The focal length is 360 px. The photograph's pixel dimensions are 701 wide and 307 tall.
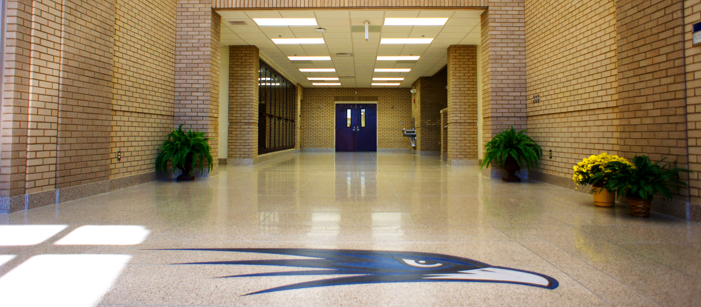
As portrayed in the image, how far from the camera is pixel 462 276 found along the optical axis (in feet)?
5.99

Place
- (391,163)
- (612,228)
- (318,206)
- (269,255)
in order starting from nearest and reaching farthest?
(269,255) → (612,228) → (318,206) → (391,163)

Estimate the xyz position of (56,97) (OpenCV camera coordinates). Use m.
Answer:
(-3.08, -0.58, 3.78)

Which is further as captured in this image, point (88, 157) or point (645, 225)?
point (88, 157)

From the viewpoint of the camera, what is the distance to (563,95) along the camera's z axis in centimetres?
507

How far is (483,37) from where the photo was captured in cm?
682

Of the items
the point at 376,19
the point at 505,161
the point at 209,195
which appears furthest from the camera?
the point at 376,19

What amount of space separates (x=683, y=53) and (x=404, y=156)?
35.3 ft

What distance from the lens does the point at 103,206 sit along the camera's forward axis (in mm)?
3662

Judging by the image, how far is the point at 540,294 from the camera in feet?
5.35

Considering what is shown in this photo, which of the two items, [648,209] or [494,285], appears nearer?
[494,285]

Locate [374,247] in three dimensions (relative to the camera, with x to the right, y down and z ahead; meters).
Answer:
(0.15, 0.60, 2.32)

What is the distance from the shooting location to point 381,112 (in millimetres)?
18109

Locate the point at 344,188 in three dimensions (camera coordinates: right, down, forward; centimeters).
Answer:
(-9, 49, 510)

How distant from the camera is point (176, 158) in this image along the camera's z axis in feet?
18.3

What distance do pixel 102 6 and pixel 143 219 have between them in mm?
3022

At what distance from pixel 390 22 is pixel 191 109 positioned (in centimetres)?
434

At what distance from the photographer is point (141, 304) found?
155cm

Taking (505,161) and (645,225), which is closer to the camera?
(645,225)

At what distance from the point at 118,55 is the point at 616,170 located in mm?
5977

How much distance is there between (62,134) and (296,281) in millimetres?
3608

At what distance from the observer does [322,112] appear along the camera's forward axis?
18297 millimetres

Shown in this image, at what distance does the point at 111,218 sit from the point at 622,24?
533 cm
